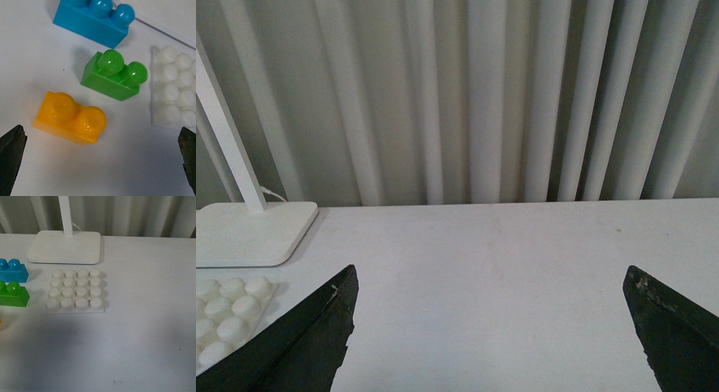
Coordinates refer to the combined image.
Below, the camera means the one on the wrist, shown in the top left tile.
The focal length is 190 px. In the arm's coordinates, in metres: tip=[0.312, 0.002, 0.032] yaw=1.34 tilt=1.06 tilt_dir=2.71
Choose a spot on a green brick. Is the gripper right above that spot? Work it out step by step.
Green brick: at (113, 76)
Where the gripper would land: (52, 164)
Gap right in the picture ≈ 0.051 m
Gap up in the picture ≈ 0.092 m
Picture right, in the arm's axes = (cos(yaw), sin(yaw)) = (cos(1.34), sin(1.34)) = (0.229, 0.973)
Picture up, in the arm's axes = (-sin(yaw), cos(yaw)) = (-0.973, 0.229)
Move = gap right × picture right + gap up × picture up = 0.051 × (0.229, 0.973) + 0.092 × (-0.973, 0.229) = (-0.078, 0.071) m
Goal = tip + move = (0.312, 0.002) + (-0.078, 0.071) = (0.234, 0.073) m
Length of the move = √((-0.078)² + 0.071²) = 0.105 m
Lined up (within 0.02 m)? 0.105 ≥ 0.02, so no
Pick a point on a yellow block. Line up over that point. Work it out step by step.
Yellow block: at (71, 118)
Where the gripper would land: (52, 164)
Gap right in the picture ≈ 0.003 m
Gap up in the picture ≈ 0.032 m
Picture right, in the arm's axes = (cos(yaw), sin(yaw)) = (cos(1.34), sin(1.34)) = (0.229, 0.973)
Picture up, in the arm's axes = (-sin(yaw), cos(yaw)) = (-0.973, 0.229)
Move = gap right × picture right + gap up × picture up = 0.003 × (0.229, 0.973) + 0.032 × (-0.973, 0.229) = (-0.030, 0.010) m
Goal = tip + move = (0.312, 0.002) + (-0.030, 0.010) = (0.282, 0.012) m
Length of the move = √((-0.030)² + 0.010²) = 0.032 m
Lined up before moving (within 0.02 m)? 0.032 ≥ 0.02, so no
